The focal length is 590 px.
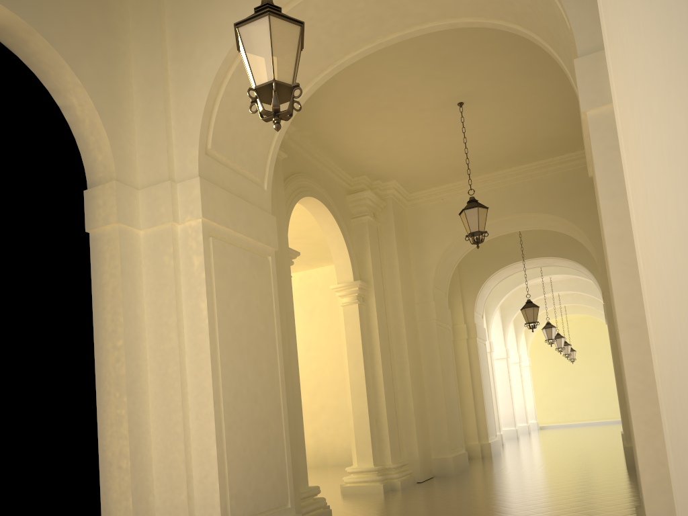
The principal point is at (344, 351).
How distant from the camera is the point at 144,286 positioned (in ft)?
19.7

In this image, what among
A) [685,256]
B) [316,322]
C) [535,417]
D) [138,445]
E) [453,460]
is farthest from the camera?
[535,417]

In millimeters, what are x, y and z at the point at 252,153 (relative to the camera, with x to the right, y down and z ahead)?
(-1062, -2297, 6815)

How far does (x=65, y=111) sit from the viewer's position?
5.85 meters

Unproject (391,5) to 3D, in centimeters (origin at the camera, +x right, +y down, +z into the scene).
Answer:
(49, -356, 606)

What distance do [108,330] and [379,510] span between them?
5264 millimetres

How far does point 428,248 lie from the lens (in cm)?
1378

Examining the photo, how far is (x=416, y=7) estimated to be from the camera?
6082 millimetres

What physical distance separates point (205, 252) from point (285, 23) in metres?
2.67

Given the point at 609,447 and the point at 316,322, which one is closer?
the point at 609,447

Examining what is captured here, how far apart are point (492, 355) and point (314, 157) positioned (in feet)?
44.8

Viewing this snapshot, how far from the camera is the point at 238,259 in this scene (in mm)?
6406

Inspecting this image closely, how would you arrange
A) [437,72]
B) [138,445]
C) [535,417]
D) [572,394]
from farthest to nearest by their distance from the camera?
1. [572,394]
2. [535,417]
3. [437,72]
4. [138,445]

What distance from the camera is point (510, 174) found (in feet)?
42.6

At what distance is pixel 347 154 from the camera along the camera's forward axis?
11.5m

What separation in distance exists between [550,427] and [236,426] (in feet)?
97.7

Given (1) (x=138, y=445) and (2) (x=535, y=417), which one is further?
(2) (x=535, y=417)

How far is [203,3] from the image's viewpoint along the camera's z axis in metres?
6.08

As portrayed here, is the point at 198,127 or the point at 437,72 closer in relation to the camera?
the point at 198,127

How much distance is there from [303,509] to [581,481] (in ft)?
17.4

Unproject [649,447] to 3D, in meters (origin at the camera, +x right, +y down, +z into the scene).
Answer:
(2.13, 0.67, 4.11)

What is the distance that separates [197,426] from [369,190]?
8.03m

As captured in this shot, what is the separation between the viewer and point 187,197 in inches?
234
